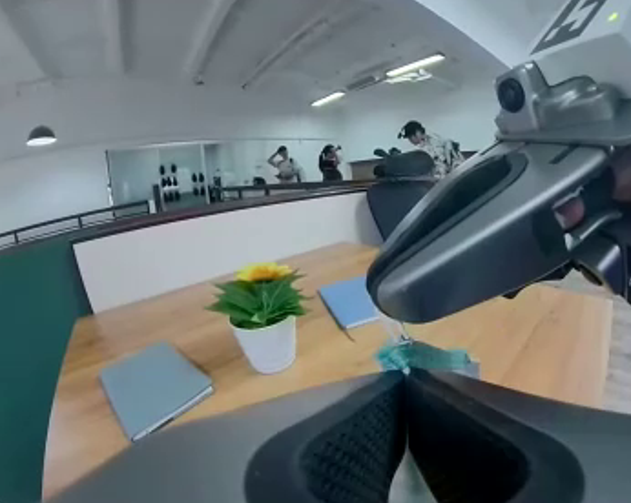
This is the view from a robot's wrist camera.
What's the camera's distance to the spot at pixel [289, 378]? -> 0.446 metres
how far the spot at pixel [416, 166] from the spot at pixel [403, 112] -> 4.083 metres
Tell me how far into the scene the spot at pixel [405, 0] sits, measured from the camera. -> 1.233 metres
hey which is further back, the spot at pixel [515, 82] or the spot at pixel [416, 166] -> the spot at pixel [416, 166]
Depth reading at the spot at pixel [380, 296]? -> 0.101 metres
